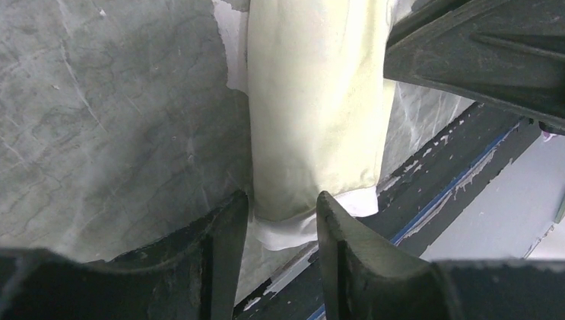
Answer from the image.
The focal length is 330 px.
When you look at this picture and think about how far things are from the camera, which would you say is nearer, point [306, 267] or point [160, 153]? Point [160, 153].
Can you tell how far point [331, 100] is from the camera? 0.134 m.
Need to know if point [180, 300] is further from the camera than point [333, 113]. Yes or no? No.
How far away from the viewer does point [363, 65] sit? 0.142 m.
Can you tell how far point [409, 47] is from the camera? 0.132 m.
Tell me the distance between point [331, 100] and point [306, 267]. 0.116 m.
